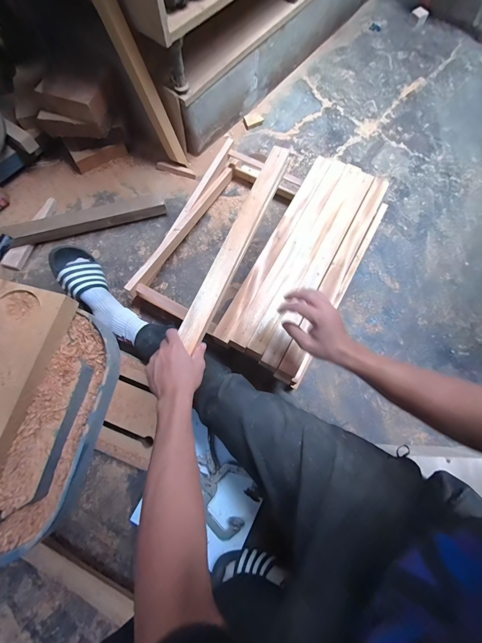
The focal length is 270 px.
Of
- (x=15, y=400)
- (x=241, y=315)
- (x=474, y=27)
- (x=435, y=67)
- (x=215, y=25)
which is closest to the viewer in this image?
(x=15, y=400)

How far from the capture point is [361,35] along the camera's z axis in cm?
123.6

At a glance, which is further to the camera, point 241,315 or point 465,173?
point 465,173

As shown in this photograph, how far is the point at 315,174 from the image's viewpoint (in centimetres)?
75.9

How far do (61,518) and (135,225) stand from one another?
0.84m

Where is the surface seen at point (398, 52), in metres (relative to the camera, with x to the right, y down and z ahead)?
(0.701, -1.193, 1.199)

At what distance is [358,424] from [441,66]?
1560 millimetres

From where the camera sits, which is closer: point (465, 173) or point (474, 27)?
point (465, 173)

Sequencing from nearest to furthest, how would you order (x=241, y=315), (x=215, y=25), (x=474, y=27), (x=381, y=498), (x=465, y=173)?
1. (x=381, y=498)
2. (x=241, y=315)
3. (x=215, y=25)
4. (x=465, y=173)
5. (x=474, y=27)

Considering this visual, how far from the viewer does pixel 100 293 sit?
27.97 inches

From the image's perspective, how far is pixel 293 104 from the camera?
1.09 m

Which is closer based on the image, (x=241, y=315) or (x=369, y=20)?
(x=241, y=315)

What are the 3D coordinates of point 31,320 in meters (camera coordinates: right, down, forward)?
(-0.215, -0.001, 0.276)

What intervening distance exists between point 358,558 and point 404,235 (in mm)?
906

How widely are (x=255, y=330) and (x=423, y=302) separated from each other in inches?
22.91

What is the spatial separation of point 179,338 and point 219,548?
1.688ft

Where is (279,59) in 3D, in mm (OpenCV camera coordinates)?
(150, -1034, 1066)

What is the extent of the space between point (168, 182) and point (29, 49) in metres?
0.68

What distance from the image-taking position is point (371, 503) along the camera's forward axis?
42.2cm

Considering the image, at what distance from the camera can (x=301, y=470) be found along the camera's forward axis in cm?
45.6

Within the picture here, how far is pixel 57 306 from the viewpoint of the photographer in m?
0.28

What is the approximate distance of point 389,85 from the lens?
1146 millimetres

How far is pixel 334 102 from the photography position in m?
1.09
